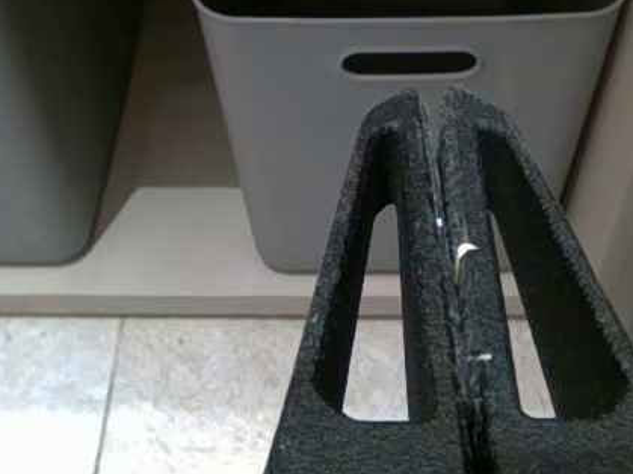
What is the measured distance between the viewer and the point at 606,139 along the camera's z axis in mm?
622

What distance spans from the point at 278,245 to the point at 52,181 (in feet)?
0.583

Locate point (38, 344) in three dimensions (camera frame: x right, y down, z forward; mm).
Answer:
(-232, 88, 838)

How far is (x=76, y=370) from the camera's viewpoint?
32.37 inches

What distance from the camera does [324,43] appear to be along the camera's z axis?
56.7 cm

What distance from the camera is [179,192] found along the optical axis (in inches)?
34.21

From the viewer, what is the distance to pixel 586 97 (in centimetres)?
60.8

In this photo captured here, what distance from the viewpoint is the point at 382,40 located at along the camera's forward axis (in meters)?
0.561

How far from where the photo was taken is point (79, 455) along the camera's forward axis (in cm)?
78.2

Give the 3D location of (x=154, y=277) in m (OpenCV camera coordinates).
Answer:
(-0.134, 0.031, 0.823)

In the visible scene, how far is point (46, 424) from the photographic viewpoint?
797 mm

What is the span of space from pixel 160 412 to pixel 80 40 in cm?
30.0

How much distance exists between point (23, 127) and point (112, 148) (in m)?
0.202

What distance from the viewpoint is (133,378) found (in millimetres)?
817

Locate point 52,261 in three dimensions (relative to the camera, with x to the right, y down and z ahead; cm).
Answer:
(-21.8, 1.9, 82.1)
